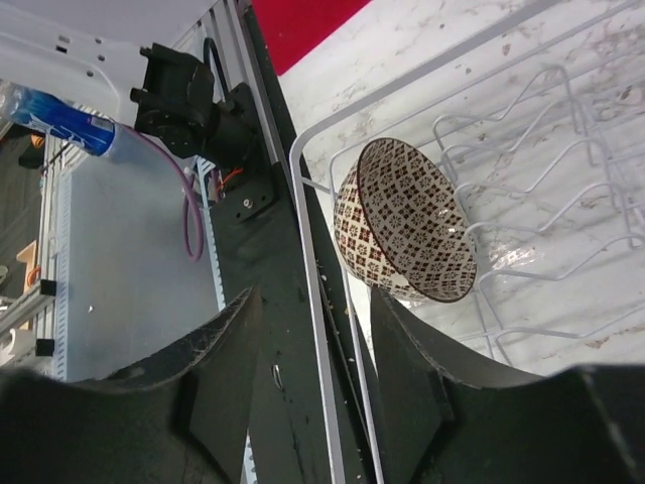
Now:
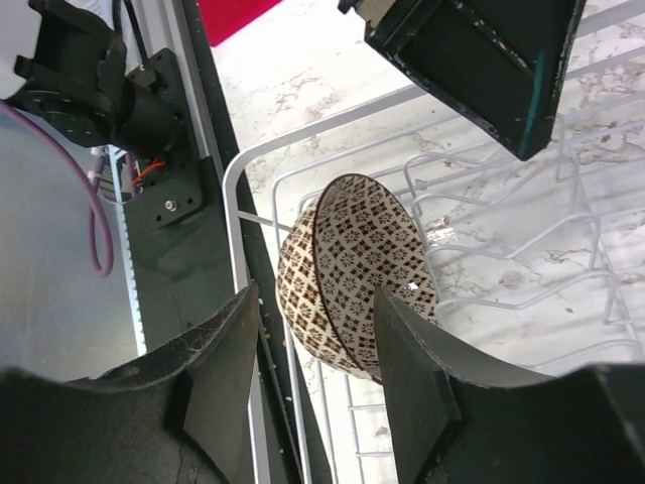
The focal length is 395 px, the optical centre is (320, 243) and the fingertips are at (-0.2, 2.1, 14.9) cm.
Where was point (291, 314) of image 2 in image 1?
[351, 256]
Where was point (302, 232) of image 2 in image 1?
[349, 189]
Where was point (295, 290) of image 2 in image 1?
[351, 236]
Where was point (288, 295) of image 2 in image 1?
[346, 242]
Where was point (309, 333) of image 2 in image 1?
[368, 267]
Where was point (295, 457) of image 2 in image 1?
[359, 411]
